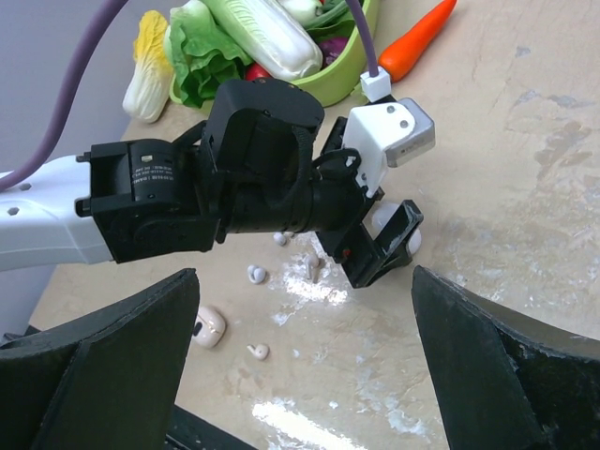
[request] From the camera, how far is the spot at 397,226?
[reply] 0.309 m
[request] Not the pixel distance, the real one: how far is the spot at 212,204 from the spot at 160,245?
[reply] 0.045 m
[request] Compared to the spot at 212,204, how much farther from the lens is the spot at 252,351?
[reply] 0.182 m
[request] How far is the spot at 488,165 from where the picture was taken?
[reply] 0.406 m
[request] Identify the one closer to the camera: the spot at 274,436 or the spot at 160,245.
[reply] The spot at 160,245
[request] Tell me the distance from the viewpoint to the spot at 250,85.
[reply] 0.233 m
